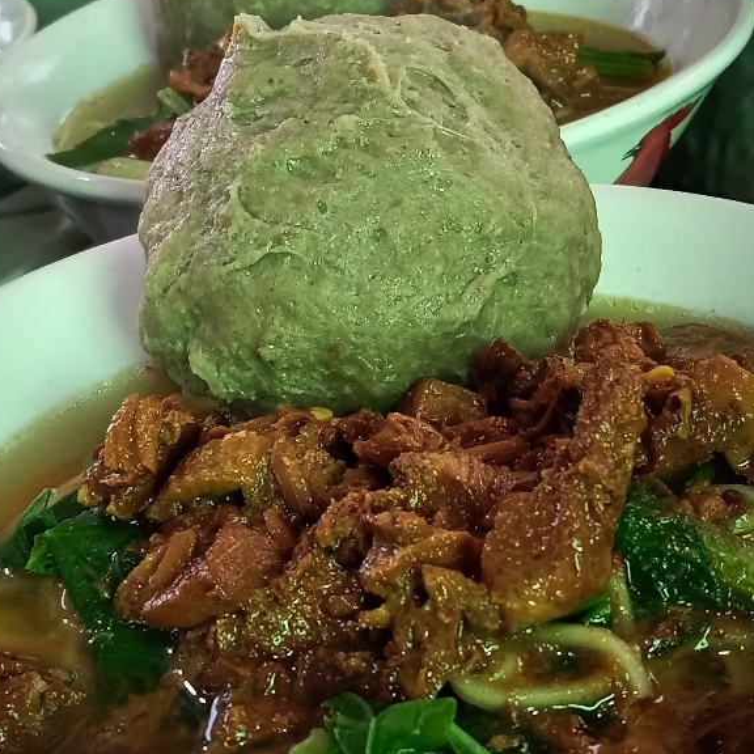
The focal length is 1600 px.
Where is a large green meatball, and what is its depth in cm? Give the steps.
Location: (360, 215)
Endpoints: (148, 274), (572, 164)
Size in pixels = √((572 - 148)² + (274 - 164)²) = 438 px
Real size ≈ 7.3 cm
Depth = focal length · real size / size in pixels = 1600 · 7.3 / 438 = 26.7 cm
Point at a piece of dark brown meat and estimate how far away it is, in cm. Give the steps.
Location: (568, 508)
Endpoints: (511, 628), (634, 367)
Size in pixels = √((634 - 511)² + (628 - 367)²) = 289 px
Real size ≈ 4.3 cm
Depth = focal length · real size / size in pixels = 1600 · 4.3 / 289 = 23.8 cm
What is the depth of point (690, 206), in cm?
32.5
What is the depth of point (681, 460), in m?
0.259
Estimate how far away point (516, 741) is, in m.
0.234
